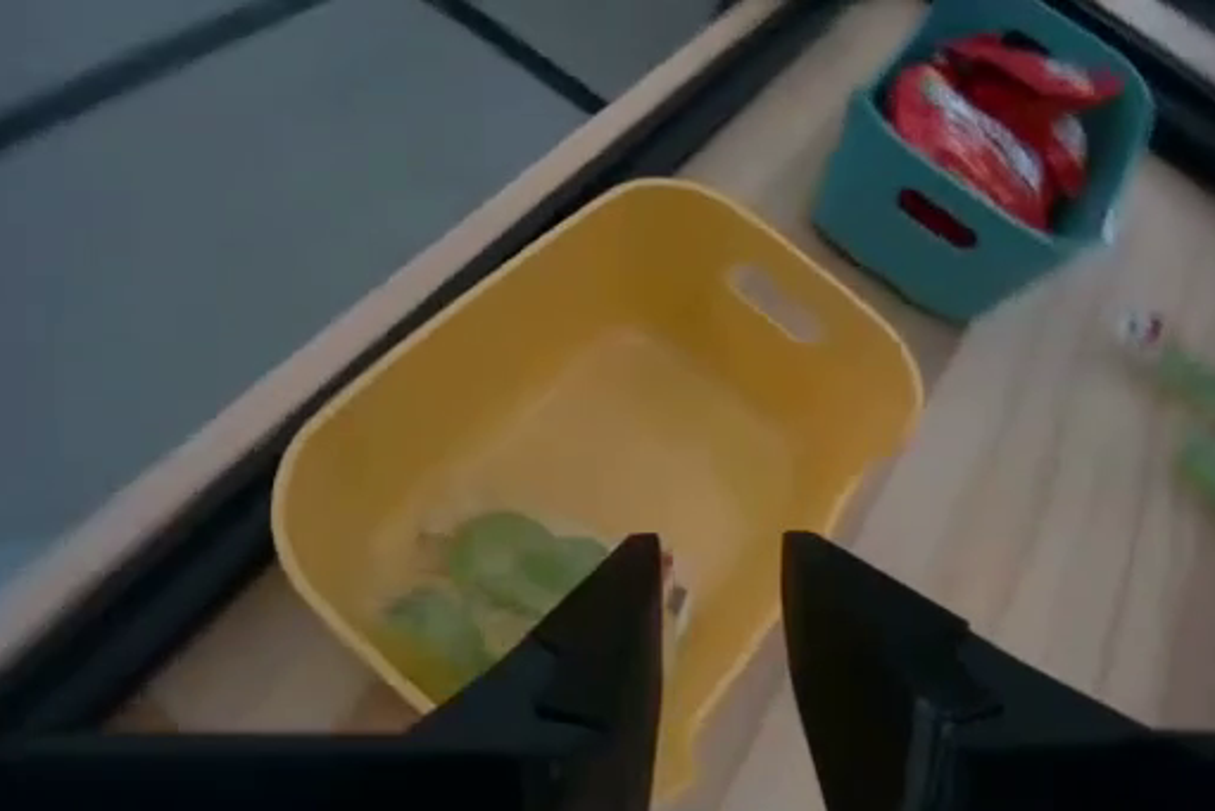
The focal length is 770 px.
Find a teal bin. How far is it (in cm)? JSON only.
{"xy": [954, 277], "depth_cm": 28.9}
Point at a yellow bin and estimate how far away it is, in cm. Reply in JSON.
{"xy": [659, 388], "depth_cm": 25.3}
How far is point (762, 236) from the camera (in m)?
0.219
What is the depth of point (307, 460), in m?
0.156
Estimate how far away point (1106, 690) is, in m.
0.252
